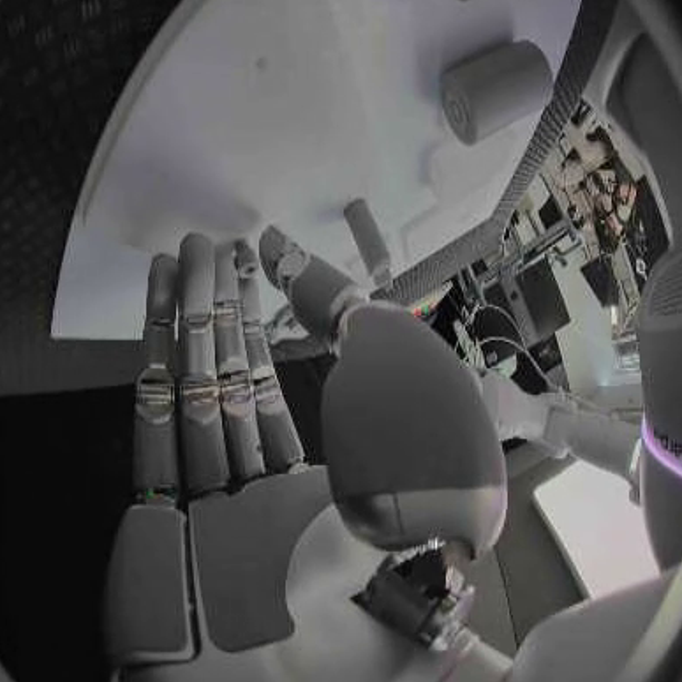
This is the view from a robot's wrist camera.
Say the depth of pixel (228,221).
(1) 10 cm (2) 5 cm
1

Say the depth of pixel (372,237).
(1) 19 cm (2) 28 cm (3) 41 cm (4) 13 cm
4

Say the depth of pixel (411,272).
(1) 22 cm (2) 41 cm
2

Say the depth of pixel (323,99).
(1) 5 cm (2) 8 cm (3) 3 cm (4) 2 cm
2

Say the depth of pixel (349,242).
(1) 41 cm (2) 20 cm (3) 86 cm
2

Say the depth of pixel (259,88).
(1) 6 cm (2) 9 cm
1

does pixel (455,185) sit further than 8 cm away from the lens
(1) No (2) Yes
2

